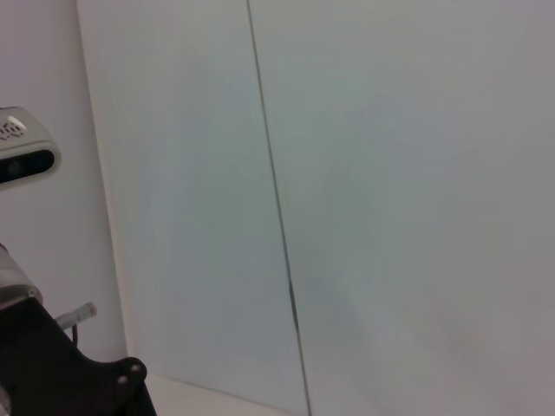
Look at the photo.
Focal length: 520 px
Would you say the white wall located at column 389, row 173 sits under 100 cm away from the camera?

yes

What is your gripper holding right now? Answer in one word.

Nothing

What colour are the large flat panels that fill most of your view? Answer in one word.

White

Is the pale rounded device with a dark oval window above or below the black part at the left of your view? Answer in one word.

Above

